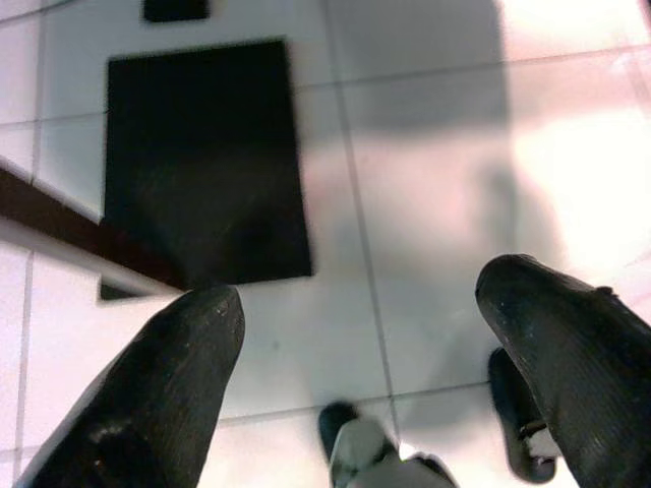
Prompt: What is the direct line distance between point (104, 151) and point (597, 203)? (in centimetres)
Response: 82.9 centimetres

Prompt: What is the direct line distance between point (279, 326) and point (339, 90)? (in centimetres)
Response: 42.8 centimetres

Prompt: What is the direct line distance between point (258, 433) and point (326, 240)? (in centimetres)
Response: 30.7 centimetres

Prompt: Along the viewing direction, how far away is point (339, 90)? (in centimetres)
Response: 74.6 centimetres

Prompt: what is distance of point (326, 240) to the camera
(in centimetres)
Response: 66.1 centimetres

